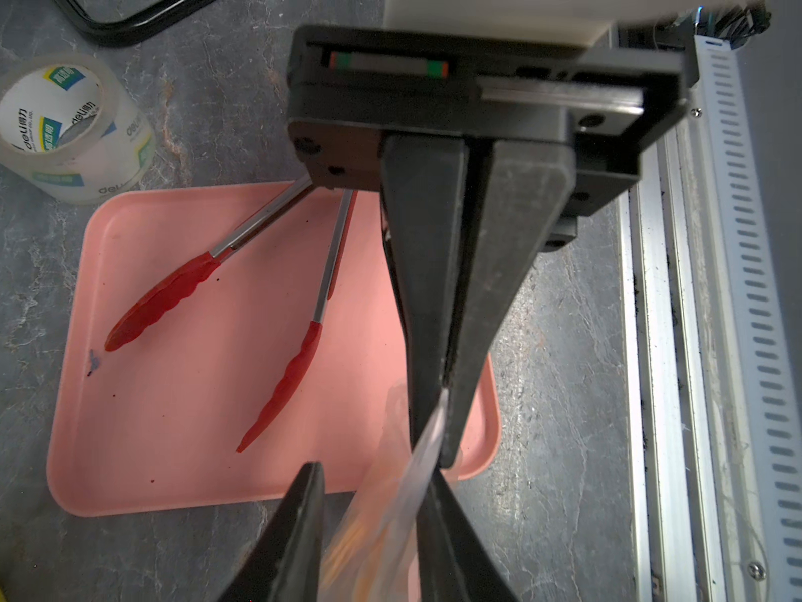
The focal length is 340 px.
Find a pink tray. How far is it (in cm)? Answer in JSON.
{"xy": [158, 404], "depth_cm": 24.2}
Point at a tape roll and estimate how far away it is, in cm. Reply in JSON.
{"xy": [61, 95], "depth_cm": 28.5}
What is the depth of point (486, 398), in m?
0.24
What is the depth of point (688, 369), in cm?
26.1
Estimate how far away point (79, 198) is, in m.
0.28
